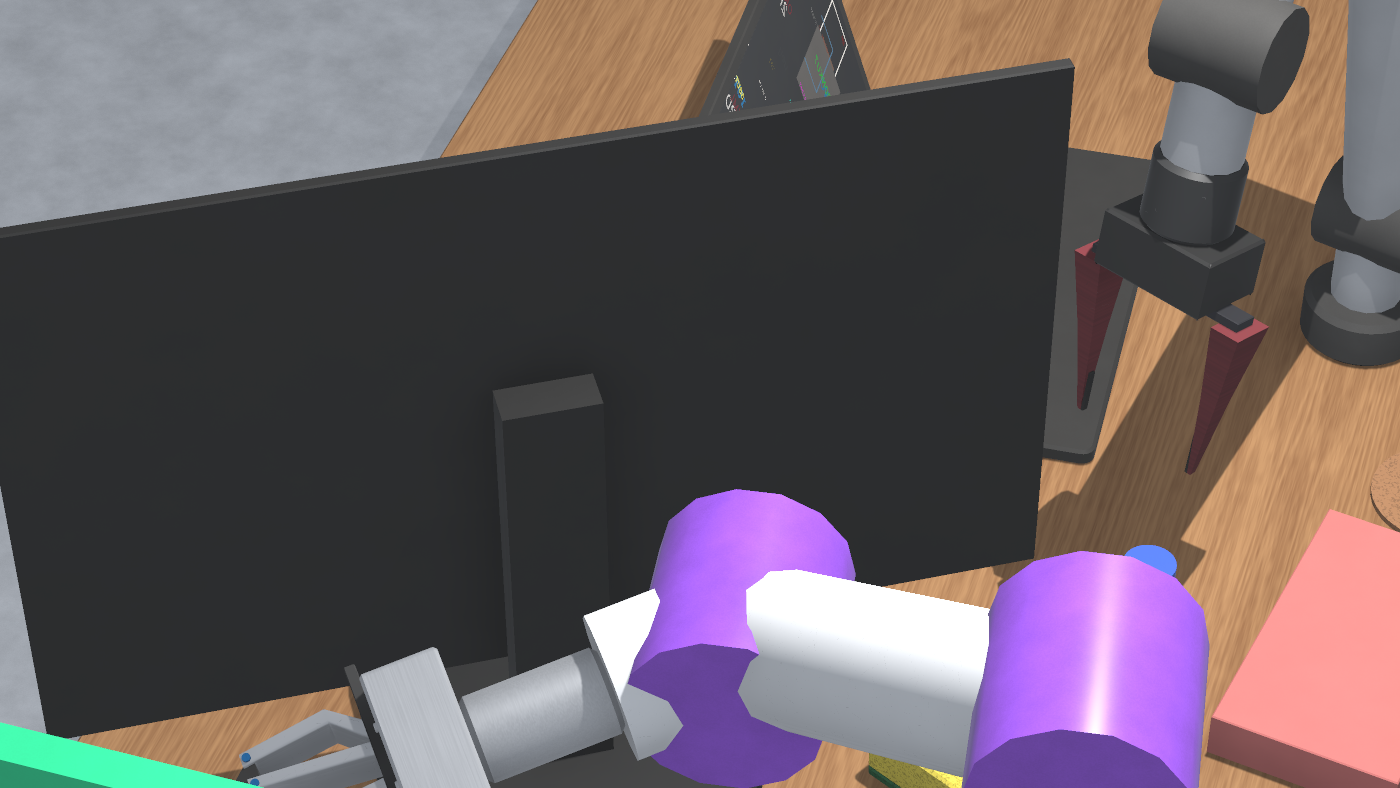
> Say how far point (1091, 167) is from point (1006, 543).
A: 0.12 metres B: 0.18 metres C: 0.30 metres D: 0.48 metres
D
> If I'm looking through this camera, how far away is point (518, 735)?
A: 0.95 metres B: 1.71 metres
B
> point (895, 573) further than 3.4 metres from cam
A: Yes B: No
B
